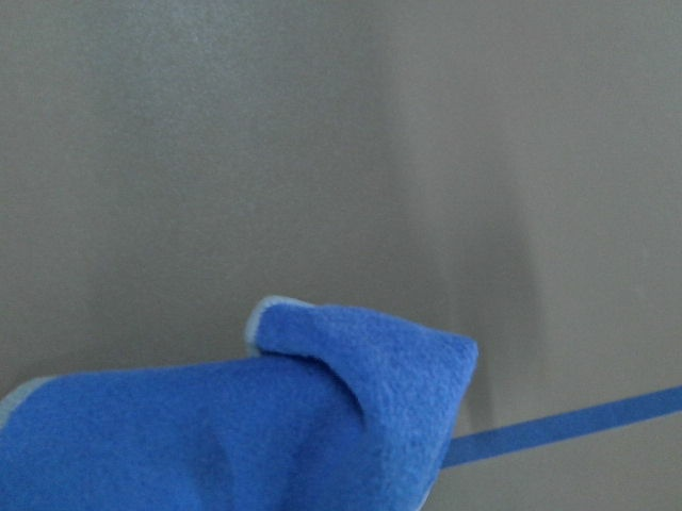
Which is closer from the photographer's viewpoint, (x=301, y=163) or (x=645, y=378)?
(x=301, y=163)

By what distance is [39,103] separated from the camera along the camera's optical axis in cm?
16.1

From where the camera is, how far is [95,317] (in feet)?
0.533

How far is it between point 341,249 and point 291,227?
0.064 feet

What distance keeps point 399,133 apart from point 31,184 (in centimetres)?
12.5

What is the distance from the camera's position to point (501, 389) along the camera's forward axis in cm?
18.5

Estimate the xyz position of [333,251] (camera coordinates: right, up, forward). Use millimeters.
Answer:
(-3, 1, 175)

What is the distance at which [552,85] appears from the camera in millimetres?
189

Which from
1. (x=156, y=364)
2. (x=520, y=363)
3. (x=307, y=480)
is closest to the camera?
(x=307, y=480)

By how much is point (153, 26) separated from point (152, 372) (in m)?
0.115

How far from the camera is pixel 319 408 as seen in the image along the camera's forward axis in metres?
0.147

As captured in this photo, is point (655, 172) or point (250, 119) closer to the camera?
point (250, 119)

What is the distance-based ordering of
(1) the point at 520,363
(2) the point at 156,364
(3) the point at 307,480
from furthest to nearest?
1. (1) the point at 520,363
2. (2) the point at 156,364
3. (3) the point at 307,480

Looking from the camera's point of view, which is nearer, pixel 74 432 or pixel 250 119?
pixel 74 432

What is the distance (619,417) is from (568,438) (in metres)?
0.023

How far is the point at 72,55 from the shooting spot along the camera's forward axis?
16.2 cm

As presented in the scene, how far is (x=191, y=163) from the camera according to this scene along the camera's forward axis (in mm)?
168

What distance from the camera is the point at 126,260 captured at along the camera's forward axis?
0.539ft

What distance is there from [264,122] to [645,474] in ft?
0.655

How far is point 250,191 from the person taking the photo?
17.1 centimetres

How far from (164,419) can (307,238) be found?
0.240ft

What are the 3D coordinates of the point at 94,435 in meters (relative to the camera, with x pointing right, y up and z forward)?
(-0.073, -0.054, 0.146)

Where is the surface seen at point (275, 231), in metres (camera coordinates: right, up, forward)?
(-0.023, 0.008, 0.172)
